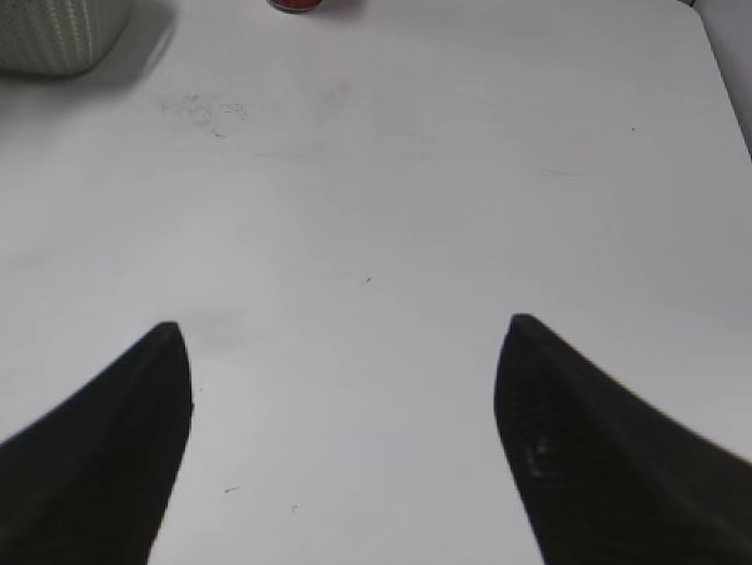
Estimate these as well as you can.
Prompt: the move, not forward, that aims the claw at the basket seen at (39, 19) (mm)?
Response: left by 194, up by 38

Prompt: would 770 mm of forward travel leave the gripper short of the basket seen at (39, 19)
Response: no

